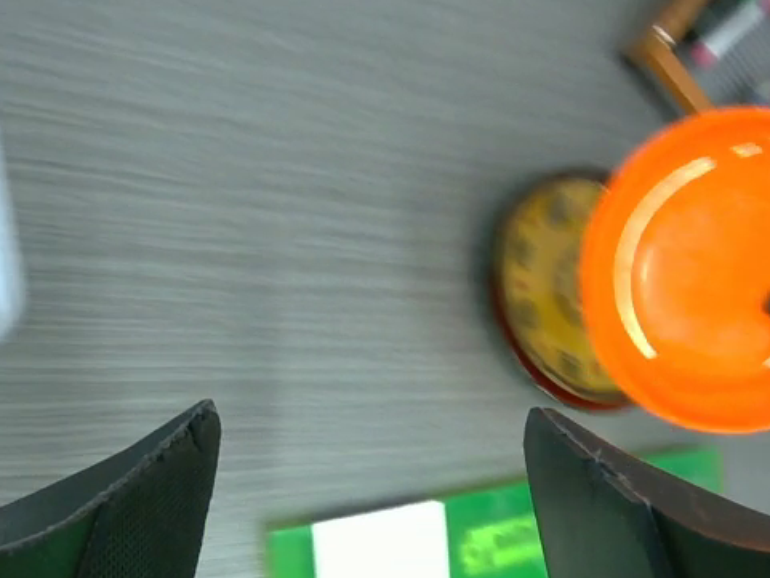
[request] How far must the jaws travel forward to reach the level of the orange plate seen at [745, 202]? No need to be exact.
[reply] ~15 cm
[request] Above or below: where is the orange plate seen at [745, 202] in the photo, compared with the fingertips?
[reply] above
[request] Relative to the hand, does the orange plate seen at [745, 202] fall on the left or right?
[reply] right
